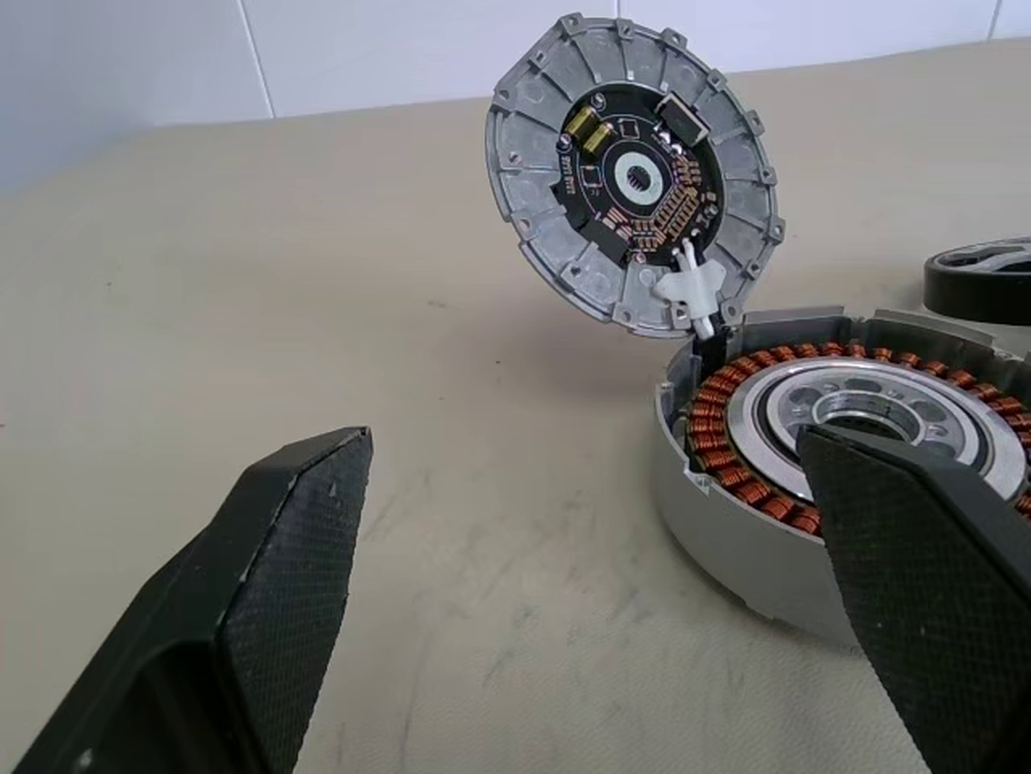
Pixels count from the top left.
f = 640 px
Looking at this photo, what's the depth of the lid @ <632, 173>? 6.8 in
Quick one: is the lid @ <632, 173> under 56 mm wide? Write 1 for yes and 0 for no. 0
